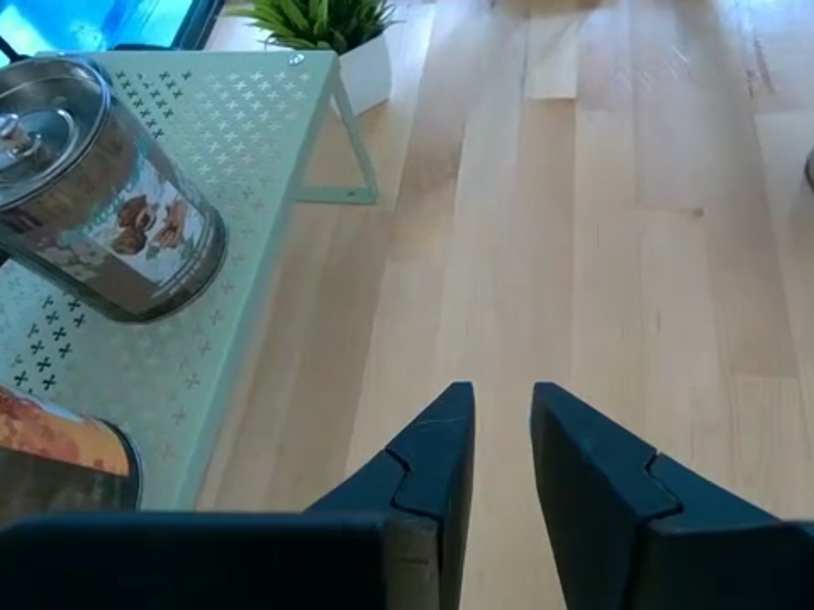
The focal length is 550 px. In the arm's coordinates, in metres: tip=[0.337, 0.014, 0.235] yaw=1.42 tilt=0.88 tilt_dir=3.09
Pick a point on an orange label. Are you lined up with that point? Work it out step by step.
Orange label: at (31, 426)
Going straight down, the gripper lands at: (516, 550)
Offset right in the picture ≈ -0.155 m
Offset up in the picture ≈ 0.018 m
Picture right, in the arm's axes = (cos(yaw), sin(yaw)) = (cos(1.42), sin(1.42)) = (0.150, 0.989)
Picture up, in the arm's axes = (-sin(yaw), cos(yaw)) = (-0.989, 0.150)
Move = offset right · picture right + offset up · picture up = -0.155 · (0.150, 0.989) + 0.018 · (-0.989, 0.150) = (-0.041, -0.151) m
New position = tip + move = (0.337, 0.014) + (-0.041, -0.151) = (0.296, -0.137) m
Length of the move = √((-0.041)² + (-0.151)²) = 0.156 m
Lined up (within 0.02 m)? 0.156 ≥ 0.02, so no
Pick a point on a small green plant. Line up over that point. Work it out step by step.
Small green plant: at (311, 24)
Going straight down, the gripper lands at: (516, 550)
Offset right in the picture ≈ -0.129 m
Offset up in the picture ≈ 0.349 m
Picture right, in the arm's axes = (cos(yaw), sin(yaw)) = (cos(1.42), sin(1.42)) = (0.150, 0.989)
Picture up, in the arm's axes = (-sin(yaw), cos(yaw)) = (-0.989, 0.150)
Move = offset right · picture right + offset up · picture up = -0.129 · (0.150, 0.989) + 0.349 · (-0.989, 0.150) = (-0.365, -0.075) m
New position = tip + move = (0.337, 0.014) + (-0.365, -0.075) = (-0.028, -0.061) m
Length of the move = √((-0.365)² + (-0.075)²) = 0.373 m
Lined up already (within 0.02 m)? 0.373 ≥ 0.02, so no
